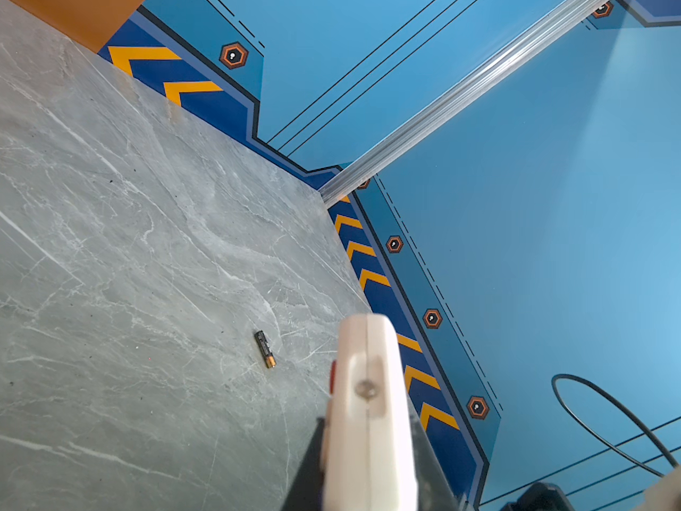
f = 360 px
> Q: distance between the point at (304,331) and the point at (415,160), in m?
0.555m
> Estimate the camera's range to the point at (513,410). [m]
0.733m
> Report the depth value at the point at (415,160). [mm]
915mm
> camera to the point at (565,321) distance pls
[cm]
70.5cm
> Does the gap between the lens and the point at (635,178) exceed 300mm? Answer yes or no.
Yes
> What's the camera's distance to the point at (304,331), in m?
0.555m
